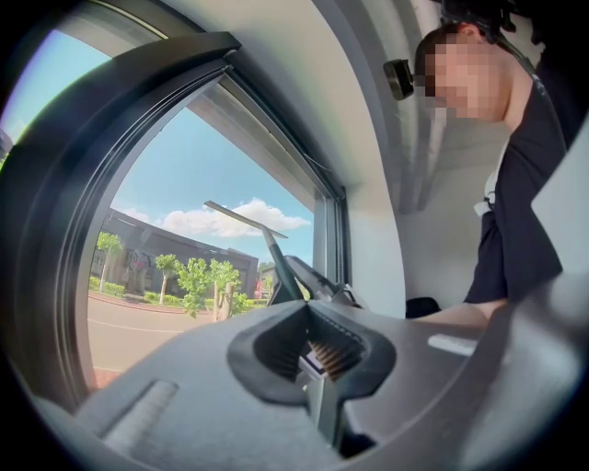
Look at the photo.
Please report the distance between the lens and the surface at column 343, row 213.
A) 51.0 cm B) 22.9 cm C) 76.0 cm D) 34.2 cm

C

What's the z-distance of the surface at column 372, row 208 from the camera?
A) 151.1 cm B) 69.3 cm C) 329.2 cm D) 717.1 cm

B

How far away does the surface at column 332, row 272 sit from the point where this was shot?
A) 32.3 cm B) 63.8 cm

B

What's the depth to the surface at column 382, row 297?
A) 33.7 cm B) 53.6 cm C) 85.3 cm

B

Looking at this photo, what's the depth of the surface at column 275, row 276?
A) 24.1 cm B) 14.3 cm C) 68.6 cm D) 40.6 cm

A

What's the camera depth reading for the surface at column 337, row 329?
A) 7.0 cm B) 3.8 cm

A

